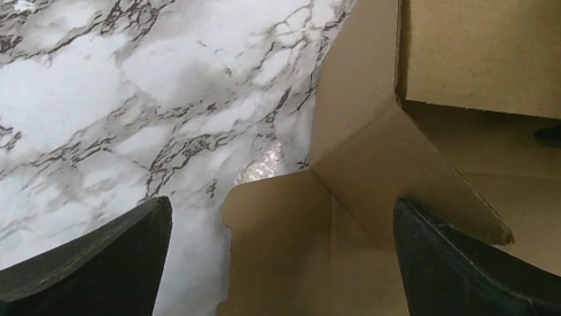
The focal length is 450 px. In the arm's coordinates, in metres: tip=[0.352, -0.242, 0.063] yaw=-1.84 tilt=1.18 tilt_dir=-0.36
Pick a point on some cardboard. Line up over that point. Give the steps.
Cardboard: pixel (466, 46)
Where the gripper would land: (265, 225)
Offset right in the image ≈ 0.048 m
Offset up in the image ≈ 0.041 m
Image right, in the arm's axes = (cos(yaw), sin(yaw)) = (cos(-1.84), sin(-1.84)) = (-0.266, -0.964)
Image up, in the arm's axes = (-sin(yaw), cos(yaw)) = (0.964, -0.266)
Move = offset right · image right + offset up · image up = 0.048 · (-0.266, -0.964) + 0.041 · (0.964, -0.266) = (0.027, -0.057) m
New position = tip + move = (0.352, -0.242) + (0.027, -0.057) = (0.379, -0.299) m
Distance to move = √(0.027² + (-0.057)²) = 0.063 m
Lined up already (within 0.02 m)? 0.063 ≥ 0.02, so no
